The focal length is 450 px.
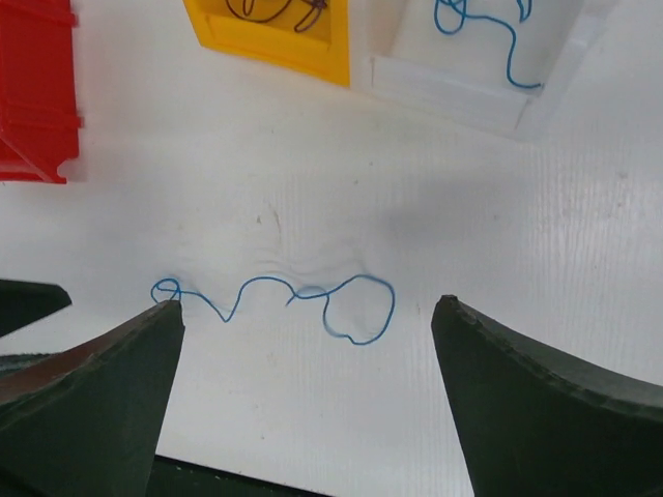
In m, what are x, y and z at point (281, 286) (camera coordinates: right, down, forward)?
(-0.042, 0.030, 0.361)

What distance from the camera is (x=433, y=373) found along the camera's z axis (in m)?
0.331

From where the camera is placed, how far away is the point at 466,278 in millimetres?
314

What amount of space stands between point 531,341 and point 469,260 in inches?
8.49

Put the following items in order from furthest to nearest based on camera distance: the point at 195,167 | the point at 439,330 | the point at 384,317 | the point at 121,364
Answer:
the point at 195,167 > the point at 384,317 > the point at 439,330 > the point at 121,364

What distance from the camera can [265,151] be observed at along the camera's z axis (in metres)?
0.349

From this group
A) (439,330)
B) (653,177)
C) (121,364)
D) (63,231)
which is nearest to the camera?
(121,364)

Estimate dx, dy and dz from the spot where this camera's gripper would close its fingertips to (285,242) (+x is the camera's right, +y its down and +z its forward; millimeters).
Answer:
(-28, -22, 205)

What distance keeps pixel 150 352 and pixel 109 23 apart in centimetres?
37.7

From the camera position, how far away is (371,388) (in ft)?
1.146

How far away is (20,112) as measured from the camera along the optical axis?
0.346 meters

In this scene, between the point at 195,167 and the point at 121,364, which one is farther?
the point at 195,167

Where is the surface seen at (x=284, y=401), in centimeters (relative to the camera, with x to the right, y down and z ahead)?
(-4.1, 12.9, 37.6)

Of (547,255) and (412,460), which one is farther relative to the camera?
(412,460)

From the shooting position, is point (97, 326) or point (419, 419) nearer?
point (419, 419)

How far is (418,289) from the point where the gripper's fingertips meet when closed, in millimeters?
190

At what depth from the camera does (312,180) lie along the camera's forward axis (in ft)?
1.114

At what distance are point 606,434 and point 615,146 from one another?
263 mm

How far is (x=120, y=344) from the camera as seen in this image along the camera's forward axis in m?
0.099

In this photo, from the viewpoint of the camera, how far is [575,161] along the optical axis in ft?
0.926

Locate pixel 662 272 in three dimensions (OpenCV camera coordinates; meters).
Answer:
(0.199, 0.015, 0.277)

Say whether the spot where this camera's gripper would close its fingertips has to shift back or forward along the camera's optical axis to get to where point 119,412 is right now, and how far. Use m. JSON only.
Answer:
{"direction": "back", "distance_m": 0.052}

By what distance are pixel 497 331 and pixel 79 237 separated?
430mm

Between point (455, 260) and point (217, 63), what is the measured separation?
240mm

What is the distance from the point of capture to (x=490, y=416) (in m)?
0.105

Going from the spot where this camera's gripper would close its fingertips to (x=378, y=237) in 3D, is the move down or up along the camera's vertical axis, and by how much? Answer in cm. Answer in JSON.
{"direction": "up", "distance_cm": 2.5}

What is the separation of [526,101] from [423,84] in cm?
5.8
